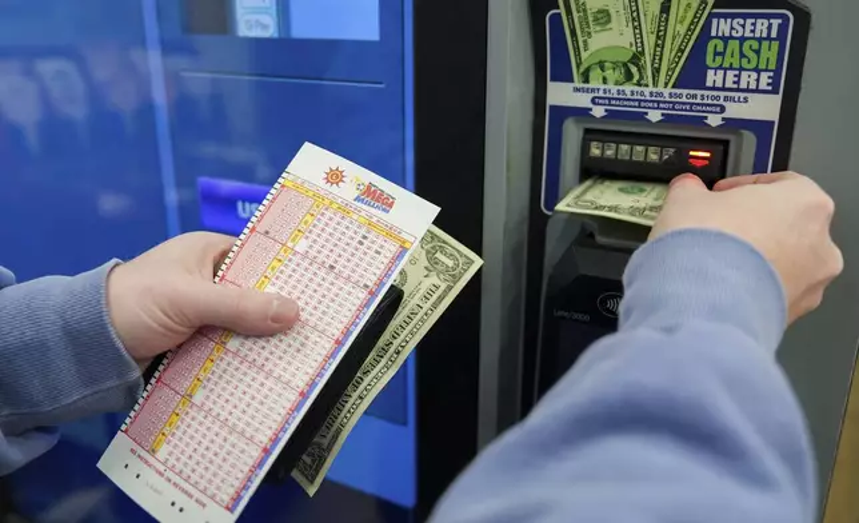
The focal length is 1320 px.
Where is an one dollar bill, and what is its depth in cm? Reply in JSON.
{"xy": [394, 344], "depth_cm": 77.6}
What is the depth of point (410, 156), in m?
0.835
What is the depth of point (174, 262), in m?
0.786
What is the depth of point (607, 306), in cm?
77.7
